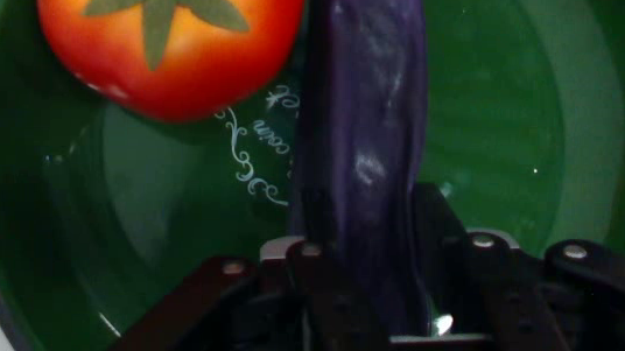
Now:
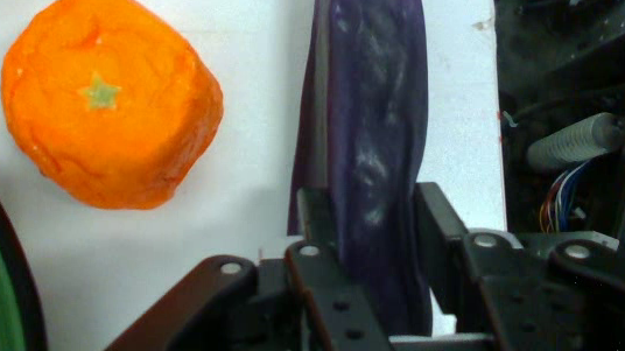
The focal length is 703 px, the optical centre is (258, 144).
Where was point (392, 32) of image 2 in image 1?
moved
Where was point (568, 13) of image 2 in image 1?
out of view
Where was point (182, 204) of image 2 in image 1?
out of view
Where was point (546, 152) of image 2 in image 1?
out of view
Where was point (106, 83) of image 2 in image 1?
out of view
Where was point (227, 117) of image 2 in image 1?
out of view
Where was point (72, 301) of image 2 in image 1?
out of view
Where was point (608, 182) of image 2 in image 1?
out of view
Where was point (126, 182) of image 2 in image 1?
out of view
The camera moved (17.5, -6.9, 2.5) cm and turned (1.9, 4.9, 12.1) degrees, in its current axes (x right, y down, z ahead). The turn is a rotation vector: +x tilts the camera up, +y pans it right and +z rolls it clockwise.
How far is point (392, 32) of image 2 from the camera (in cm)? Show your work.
Same point in image 1: it moved, so can't triangulate
Estimated depth ~ 19.0 cm
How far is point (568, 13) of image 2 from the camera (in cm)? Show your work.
Same point in image 1: out of view, so can't triangulate
Estimated depth ~ 63.3 cm
